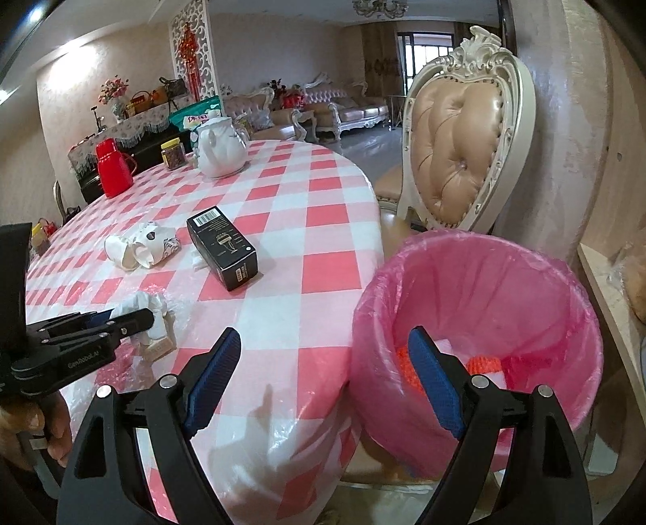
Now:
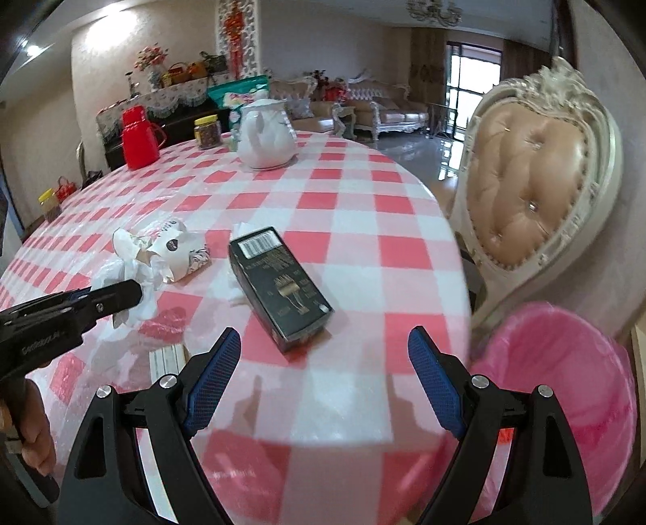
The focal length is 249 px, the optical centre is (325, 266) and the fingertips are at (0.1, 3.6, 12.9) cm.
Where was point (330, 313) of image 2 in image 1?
[255, 253]
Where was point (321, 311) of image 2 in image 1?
[247, 250]
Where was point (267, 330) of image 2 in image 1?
[217, 277]
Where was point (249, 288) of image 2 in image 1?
[201, 245]
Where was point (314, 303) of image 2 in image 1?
[242, 246]
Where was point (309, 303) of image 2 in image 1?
[238, 246]
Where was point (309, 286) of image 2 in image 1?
[239, 237]
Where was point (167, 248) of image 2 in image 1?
[147, 238]
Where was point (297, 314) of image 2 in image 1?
[229, 253]
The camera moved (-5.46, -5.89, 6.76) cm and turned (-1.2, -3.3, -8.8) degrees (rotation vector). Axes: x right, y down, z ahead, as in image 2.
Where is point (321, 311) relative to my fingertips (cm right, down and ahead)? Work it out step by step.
Match in image 1: (247, 250)
Lens distortion: small
With the camera's turn undone = (247, 250) rotated by (1.2, 3.3, 8.8) degrees = (266, 235)
Disparity in y = 235 - 311 = -76 px
Pixels from centre = 235 - 266 = -31 px
Depth = (focal length · move down - pixels from centre · move ahead) / disparity = (249 · (-5.89) - (-31) · 6.76) / (-76) = (-1466.61 - (-209.56)) / (-76) = -1257.05 / (-76) = 16.5 cm
Right of the camera = (x - centre x) · depth / focal length = (321 - 325) · 16.5 / 249 = -0.3 cm
Down from the camera = (y - centre y) · depth / focal length = (311 - 266) · 16.5 / 249 = 3.0 cm
Offset = (right, down, depth) - fingertips = (-0.3, 3.0, 16.5) - (0.1, 3.6, 12.9) = (-0.4, -0.6, 3.6) cm
Would closing now pinch that exact spot? no
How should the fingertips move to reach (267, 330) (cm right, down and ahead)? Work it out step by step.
Match in image 1: (217, 277)
Lens distortion: small
With the camera's turn undone = (217, 277) rotated by (1.2, 3.3, 8.8) degrees = (234, 256)
Disparity in y = 256 - 330 = -74 px
Pixels from centre = 256 - 266 = -10 px
Depth = (focal length · move down - pixels from centre · move ahead) / disparity = (249 · (-5.89) - (-10) · 6.76) / (-74) = (-1466.61 - (-67.6)) / (-74) = -1399.01 / (-74) = 18.9 cm
Right of the camera ≈ -4.7 cm
Down from the camera ≈ 5.1 cm
Offset = (right, down, depth) - fingertips = (-4.7, 5.1, 18.9) - (0.1, 3.6, 12.9) = (-4.8, 1.5, 6.0) cm
Would closing now pinch that exact spot? no
